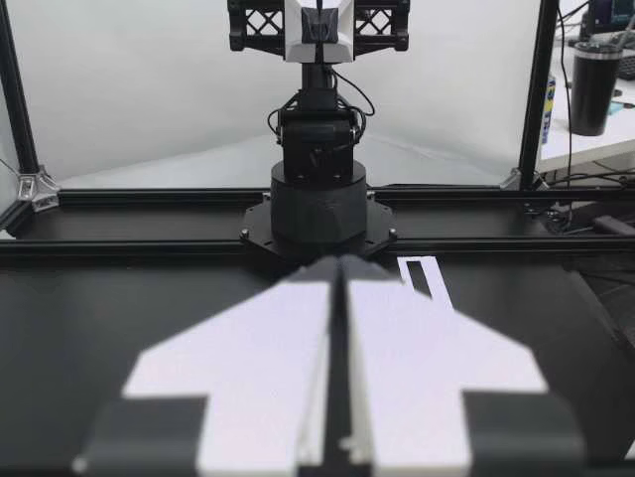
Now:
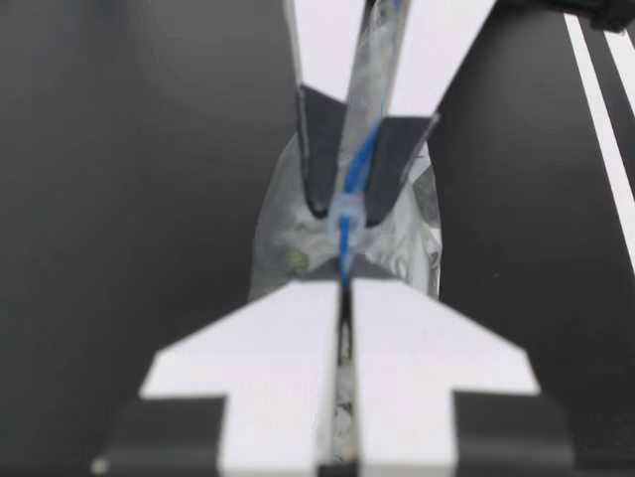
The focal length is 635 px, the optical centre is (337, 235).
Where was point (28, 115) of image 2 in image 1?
[9, 400]
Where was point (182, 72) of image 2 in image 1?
[126, 351]
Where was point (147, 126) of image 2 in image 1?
[102, 399]
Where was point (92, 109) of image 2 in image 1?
[59, 390]
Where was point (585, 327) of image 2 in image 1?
out of view
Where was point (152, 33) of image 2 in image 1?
[100, 321]
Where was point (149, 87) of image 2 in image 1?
[102, 367]
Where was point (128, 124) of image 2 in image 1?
[88, 399]
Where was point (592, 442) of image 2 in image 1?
out of view
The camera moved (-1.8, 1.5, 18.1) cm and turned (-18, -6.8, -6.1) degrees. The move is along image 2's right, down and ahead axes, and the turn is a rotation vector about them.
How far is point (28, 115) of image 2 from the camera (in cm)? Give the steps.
In image 1: (9, 400)
Lens distortion: small
Corrected for the turn = (9, 400) rotated by (18, 6.8, 6.1) degrees = (101, 165)
Disparity in x = 101 - 28 = 73 px
Pixels from centre = 101 - 337 = -236 px
Depth = (focal length * move right - pixels from centre * move ahead) / disparity = (635 * (-1.8) - (-236) * 18.1) / 73 = (-1143 - (-4271.6)) / 73 = 3128.6 / 73 = 42.9 cm
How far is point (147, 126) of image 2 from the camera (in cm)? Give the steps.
In image 1: (102, 399)
Lens distortion: small
Corrected for the turn = (102, 399) rotated by (18, 6.8, 6.1) degrees = (185, 174)
Disparity in y = 174 - 126 = 48 px
Pixels from centre = 174 - 235 = -61 px
Depth = (focal length * move down - pixels from centre * move ahead) / disparity = (635 * 1.5 - (-61) * 18.1) / 48 = (952.5 - (-1104.1)) / 48 = 2056.6 / 48 = 42.8 cm
